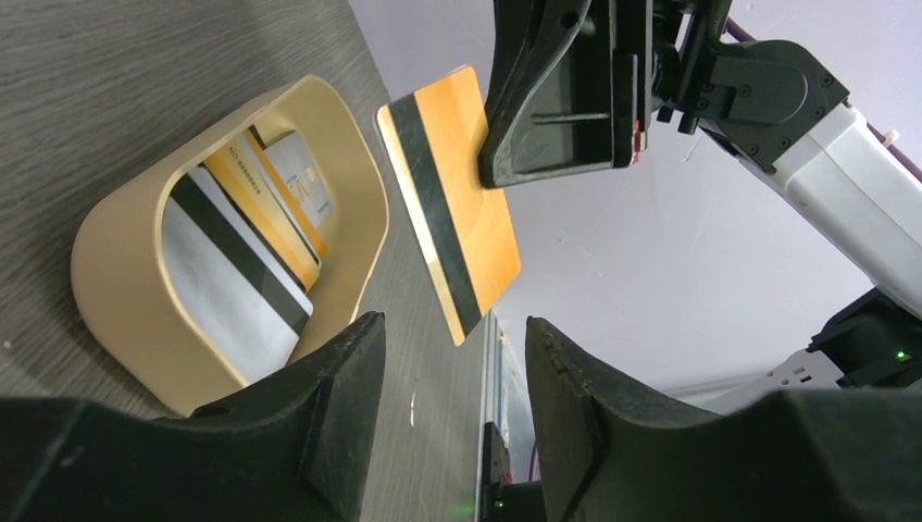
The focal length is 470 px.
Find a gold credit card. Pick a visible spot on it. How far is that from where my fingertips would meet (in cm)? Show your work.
Where the fingertips would meet: at (453, 320), depth ≈ 14.9 cm
Gold credit card: at (433, 122), depth ≈ 14.9 cm
Forward = object depth - fingertip depth = 14.9 - 14.9 = 0.0 cm
Right of the fingertips ≈ -0.6 cm
Down from the fingertips ≈ -6.3 cm
Straight-line distance = sqrt(forward^2 + right^2 + down^2) = sqrt(0.0^2 + (-0.6)^2 + (-6.3)^2) = 6.3 cm
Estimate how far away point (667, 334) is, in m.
0.726
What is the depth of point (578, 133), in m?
0.216
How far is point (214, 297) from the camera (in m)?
0.178
